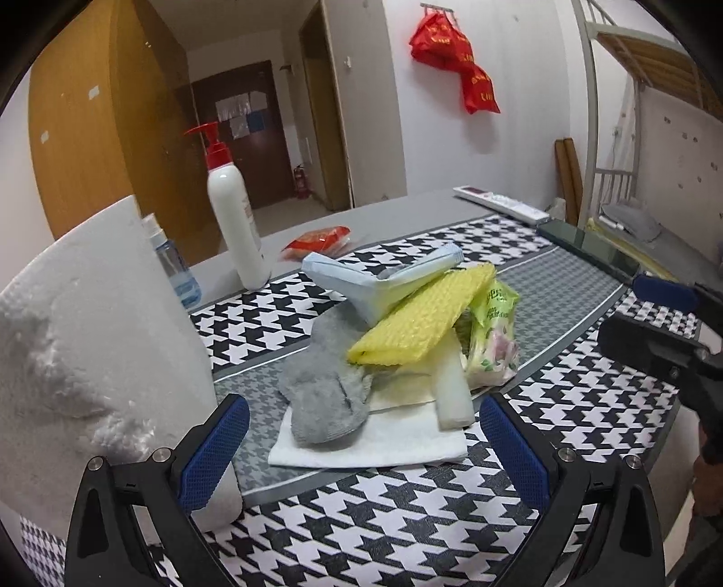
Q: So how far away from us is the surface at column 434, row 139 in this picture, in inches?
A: 45.7 inches
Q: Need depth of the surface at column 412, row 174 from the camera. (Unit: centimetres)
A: 124.3 centimetres
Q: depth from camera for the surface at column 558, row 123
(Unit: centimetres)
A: 131.7 centimetres
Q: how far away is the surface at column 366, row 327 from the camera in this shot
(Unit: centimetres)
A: 21.9 centimetres
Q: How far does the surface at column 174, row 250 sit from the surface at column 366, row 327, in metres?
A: 0.253 metres
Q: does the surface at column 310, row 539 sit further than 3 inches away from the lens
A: Yep
